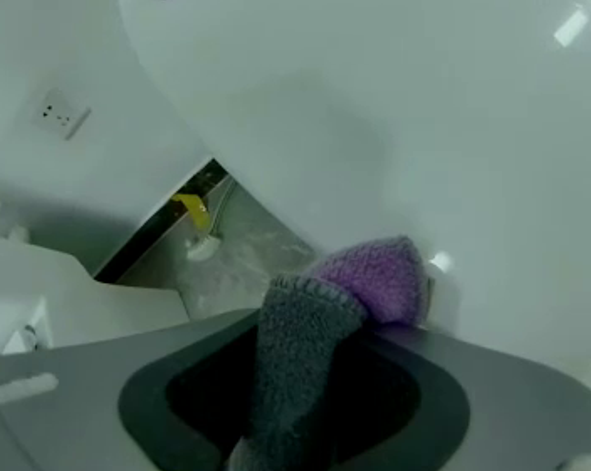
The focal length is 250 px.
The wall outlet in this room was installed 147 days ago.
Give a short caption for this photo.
Gripper holding cloths near a white surface
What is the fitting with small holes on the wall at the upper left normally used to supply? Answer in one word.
Electricity
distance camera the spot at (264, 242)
25.8 inches
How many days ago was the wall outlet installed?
The wall outlet was installed 147 days ago.
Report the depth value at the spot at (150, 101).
16.5 inches
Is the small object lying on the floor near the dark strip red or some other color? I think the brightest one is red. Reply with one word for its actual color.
Yellow
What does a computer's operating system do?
It manages the computer's hardware and lets other programs run on it.
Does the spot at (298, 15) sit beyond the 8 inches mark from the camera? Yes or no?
no
